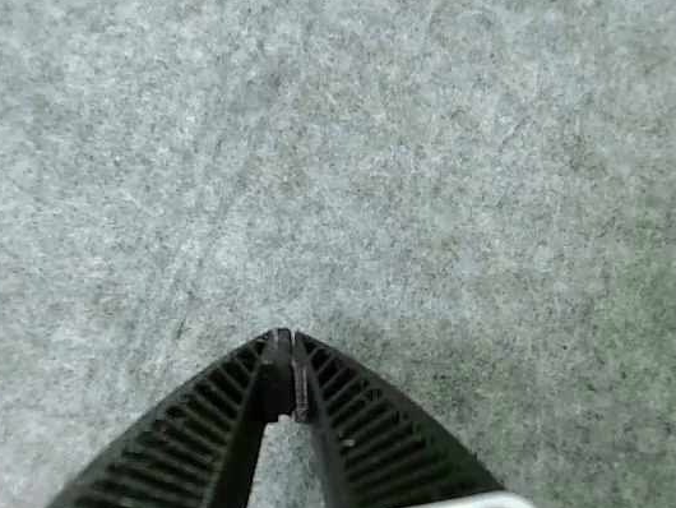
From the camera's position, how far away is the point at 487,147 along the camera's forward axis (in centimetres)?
14.8

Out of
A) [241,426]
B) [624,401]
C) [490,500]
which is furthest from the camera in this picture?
[624,401]

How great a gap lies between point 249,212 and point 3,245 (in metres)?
0.067

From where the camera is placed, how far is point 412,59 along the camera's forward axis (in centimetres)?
15.3

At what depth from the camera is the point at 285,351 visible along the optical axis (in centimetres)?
12.2

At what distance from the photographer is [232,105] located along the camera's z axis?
0.154 m

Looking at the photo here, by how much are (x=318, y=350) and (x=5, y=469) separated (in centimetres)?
8.9

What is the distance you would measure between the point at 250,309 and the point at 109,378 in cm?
4.0

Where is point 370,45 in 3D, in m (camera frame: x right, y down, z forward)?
(0.009, -0.055, 0.154)

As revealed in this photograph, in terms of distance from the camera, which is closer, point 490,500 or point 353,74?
point 490,500

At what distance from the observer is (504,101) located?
15.0cm

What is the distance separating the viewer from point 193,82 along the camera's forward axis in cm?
15.5

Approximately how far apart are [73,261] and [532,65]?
5.08 inches

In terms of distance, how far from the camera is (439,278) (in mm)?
144

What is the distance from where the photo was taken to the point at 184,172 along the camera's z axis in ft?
0.498

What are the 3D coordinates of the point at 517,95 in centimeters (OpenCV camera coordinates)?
(4.6, -4.0, 15.0)

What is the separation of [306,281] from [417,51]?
67 mm

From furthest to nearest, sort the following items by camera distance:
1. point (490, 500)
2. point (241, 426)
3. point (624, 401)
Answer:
point (624, 401) → point (241, 426) → point (490, 500)

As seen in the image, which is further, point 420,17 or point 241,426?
point 420,17

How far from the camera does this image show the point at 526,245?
144 mm

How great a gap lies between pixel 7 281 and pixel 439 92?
123mm

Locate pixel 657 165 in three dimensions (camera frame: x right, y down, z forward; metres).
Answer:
(0.078, -0.022, 0.145)

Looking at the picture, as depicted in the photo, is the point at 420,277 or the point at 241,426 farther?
the point at 420,277
